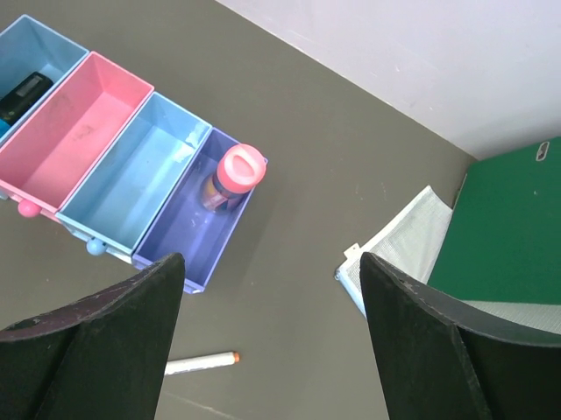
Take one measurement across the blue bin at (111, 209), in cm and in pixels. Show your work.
Real span: about 18.0 cm
Opposite edges: (87, 248), (174, 103)
Span in pixels = sqrt((174 - 87)^2 + (248 - 103)^2) = 169 px
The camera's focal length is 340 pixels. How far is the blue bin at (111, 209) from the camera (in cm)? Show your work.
Depth = focal length * real span / span in pixels = 340 * 18.0 / 169 = 36.2 cm
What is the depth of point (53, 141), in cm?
37.7
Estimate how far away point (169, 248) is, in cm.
40.1
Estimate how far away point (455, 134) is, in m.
0.60
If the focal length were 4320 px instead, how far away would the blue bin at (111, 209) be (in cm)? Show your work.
Depth = focal length * real span / span in pixels = 4320 * 18.0 / 169 = 460.1 cm
